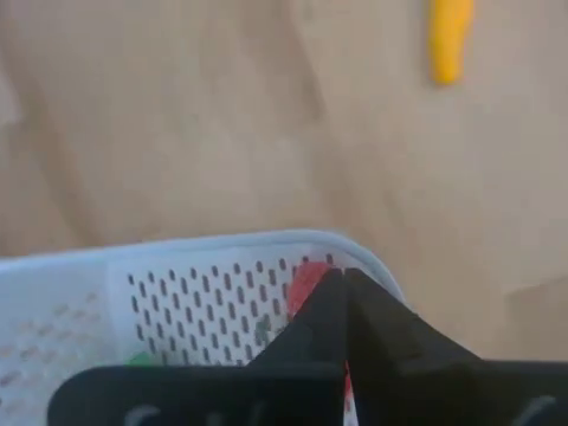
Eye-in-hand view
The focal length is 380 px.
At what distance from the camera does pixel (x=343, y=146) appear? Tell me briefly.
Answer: Looking through the camera, pixel (x=343, y=146) is about 0.174 m away.
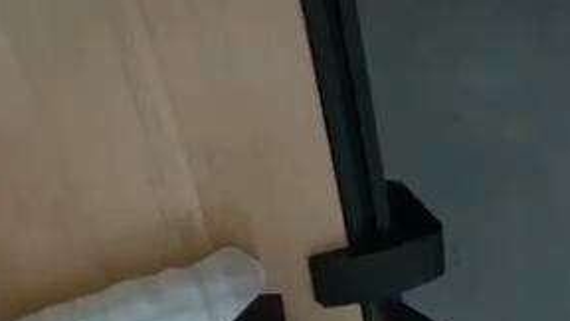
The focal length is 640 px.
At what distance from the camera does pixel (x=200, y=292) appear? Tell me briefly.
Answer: Looking through the camera, pixel (x=200, y=292) is about 0.243 m away.
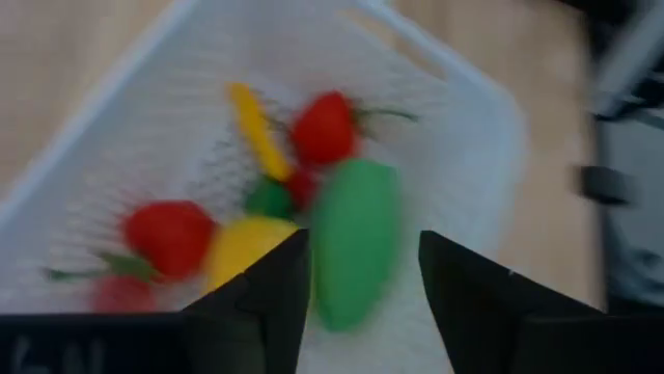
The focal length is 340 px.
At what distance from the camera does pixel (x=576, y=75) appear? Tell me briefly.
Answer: Looking through the camera, pixel (x=576, y=75) is about 0.301 m away.
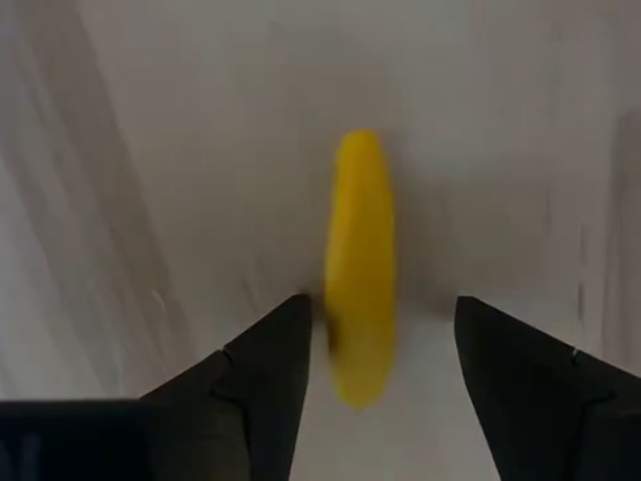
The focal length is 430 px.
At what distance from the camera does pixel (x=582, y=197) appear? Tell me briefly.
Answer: Looking through the camera, pixel (x=582, y=197) is about 0.100 m away.
